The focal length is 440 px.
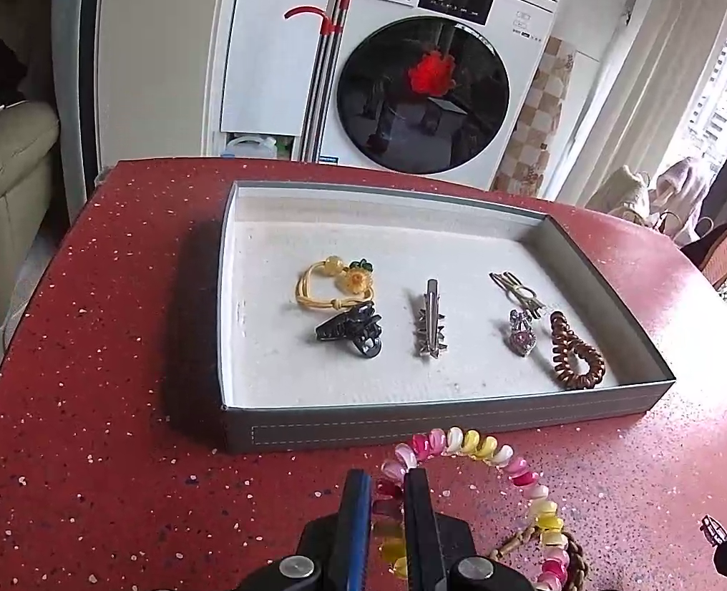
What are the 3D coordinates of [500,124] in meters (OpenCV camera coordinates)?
(0.407, -0.540, 1.246)

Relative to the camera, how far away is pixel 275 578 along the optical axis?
67 millimetres

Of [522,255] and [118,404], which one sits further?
[522,255]

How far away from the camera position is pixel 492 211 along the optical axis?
388 millimetres

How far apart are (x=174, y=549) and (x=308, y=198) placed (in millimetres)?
268

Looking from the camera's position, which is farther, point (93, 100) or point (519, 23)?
point (519, 23)

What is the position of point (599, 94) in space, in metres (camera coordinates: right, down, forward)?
(0.833, -0.777, 1.336)

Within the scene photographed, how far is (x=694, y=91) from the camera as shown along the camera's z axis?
0.836 meters

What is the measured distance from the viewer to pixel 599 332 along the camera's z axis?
32.1 cm

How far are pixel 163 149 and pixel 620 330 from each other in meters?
0.934

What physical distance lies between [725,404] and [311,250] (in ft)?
1.285

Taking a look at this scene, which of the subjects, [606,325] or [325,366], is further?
[606,325]

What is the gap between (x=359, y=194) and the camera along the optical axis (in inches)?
13.92

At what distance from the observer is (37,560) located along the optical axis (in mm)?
128

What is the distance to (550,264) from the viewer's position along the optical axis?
388 mm

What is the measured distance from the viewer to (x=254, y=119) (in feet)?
3.874

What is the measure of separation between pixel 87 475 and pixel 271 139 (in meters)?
1.210

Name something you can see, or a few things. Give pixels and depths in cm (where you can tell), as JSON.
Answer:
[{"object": "pink-yellow-white coil hair tie", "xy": [499, 453]}, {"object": "grey tray", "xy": [360, 430], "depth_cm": 19.7}]
